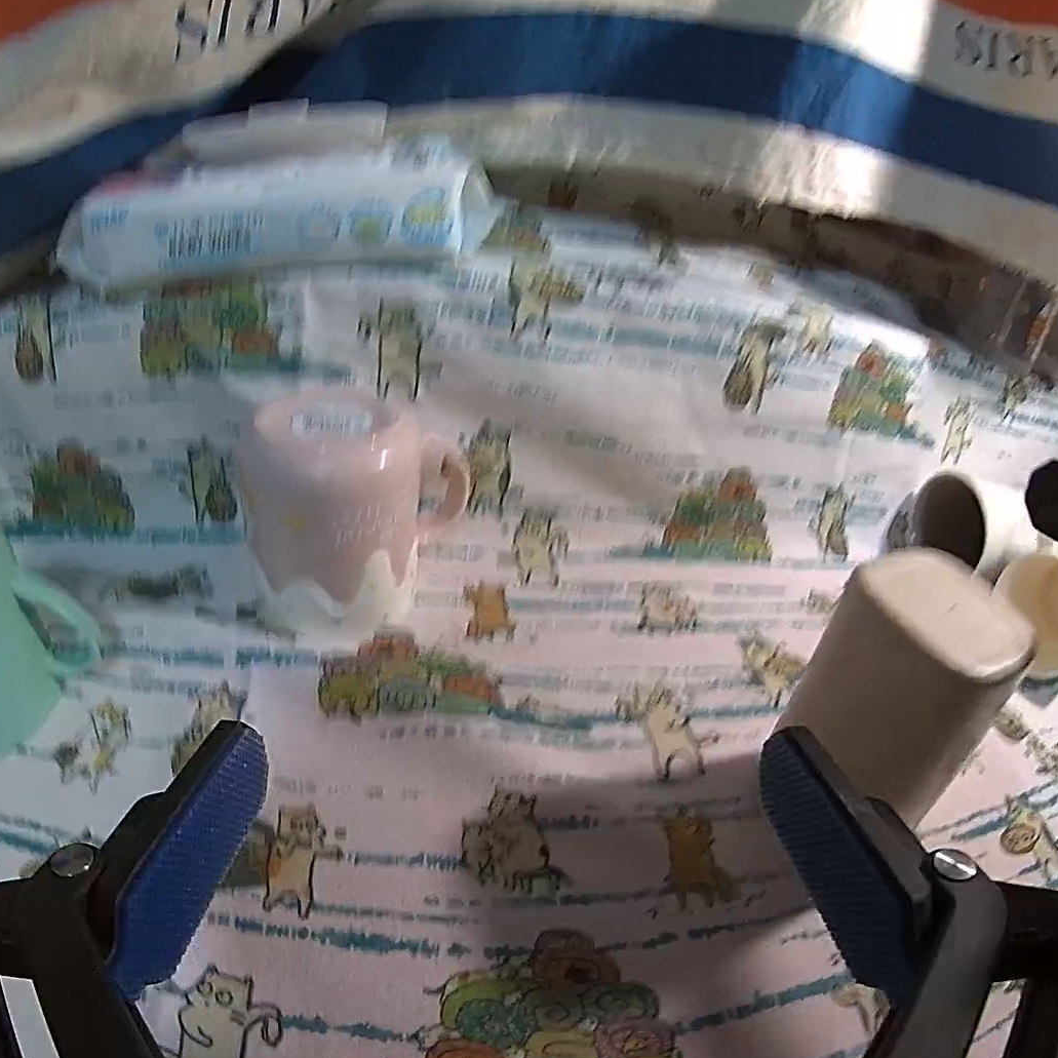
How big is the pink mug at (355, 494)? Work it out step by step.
Real span ~ 11.5 cm
Edge pixels: (334, 385), (381, 626)
Span in the image = sqrt((381 - 334)**2 + (626 - 385)**2) = 246 px
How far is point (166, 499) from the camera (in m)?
0.322
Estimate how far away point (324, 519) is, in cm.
24.5
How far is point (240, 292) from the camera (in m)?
0.268
